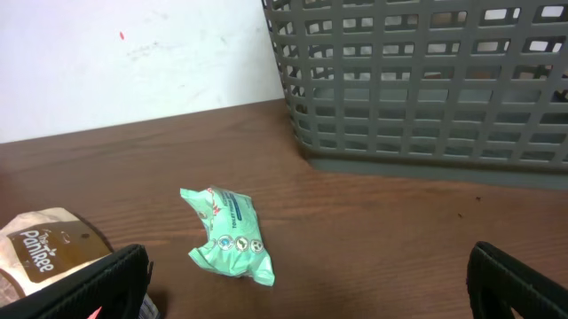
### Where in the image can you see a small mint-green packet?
(x=229, y=234)

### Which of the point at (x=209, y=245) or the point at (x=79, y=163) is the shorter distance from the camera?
The point at (x=209, y=245)

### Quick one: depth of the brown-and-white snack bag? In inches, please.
10.9 inches

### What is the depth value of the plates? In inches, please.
Not in frame

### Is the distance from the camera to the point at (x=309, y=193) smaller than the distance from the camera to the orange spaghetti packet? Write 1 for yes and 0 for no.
No orange spaghetti packet in view

